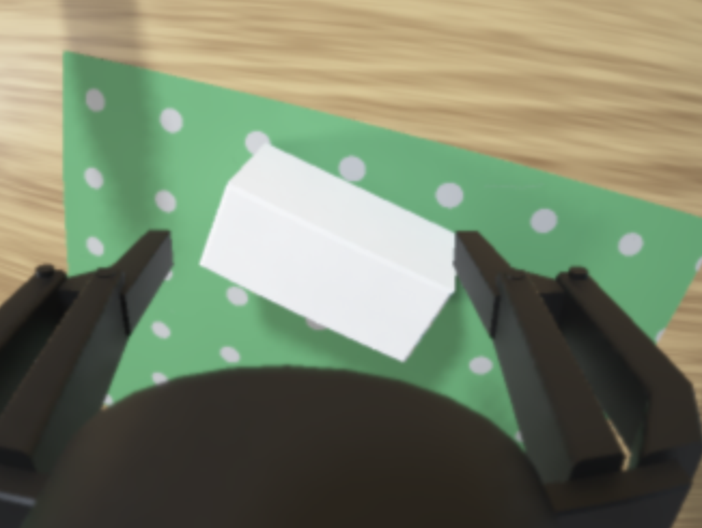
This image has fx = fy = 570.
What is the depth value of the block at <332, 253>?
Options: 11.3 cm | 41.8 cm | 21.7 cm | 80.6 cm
21.7 cm

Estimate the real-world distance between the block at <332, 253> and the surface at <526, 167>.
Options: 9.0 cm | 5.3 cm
9.0 cm

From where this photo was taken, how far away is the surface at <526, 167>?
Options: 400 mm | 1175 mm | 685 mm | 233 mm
233 mm

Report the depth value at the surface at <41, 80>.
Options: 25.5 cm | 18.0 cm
25.5 cm

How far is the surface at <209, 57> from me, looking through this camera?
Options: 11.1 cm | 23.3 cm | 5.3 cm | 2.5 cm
23.3 cm

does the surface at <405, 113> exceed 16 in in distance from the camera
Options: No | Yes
No

